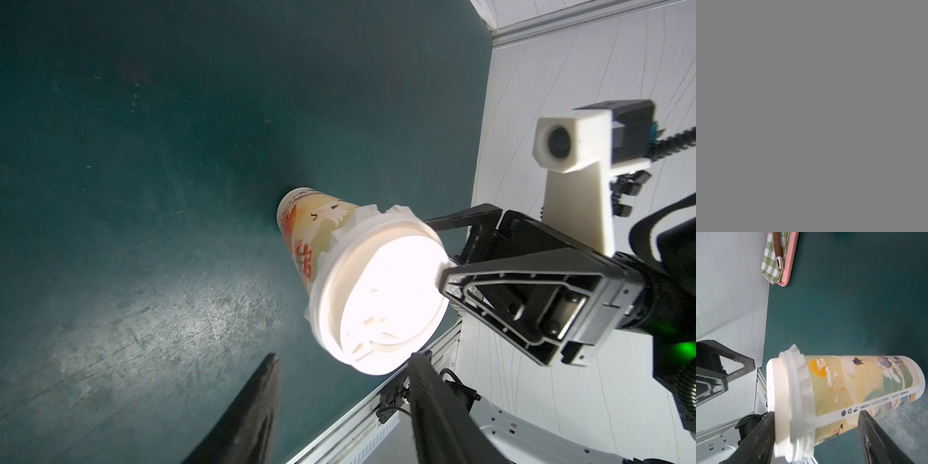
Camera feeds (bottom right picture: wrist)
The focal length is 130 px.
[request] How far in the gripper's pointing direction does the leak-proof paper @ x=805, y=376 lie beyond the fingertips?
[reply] The leak-proof paper @ x=805, y=376: 1.2 cm.
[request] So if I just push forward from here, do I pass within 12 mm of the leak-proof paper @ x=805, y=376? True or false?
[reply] False.
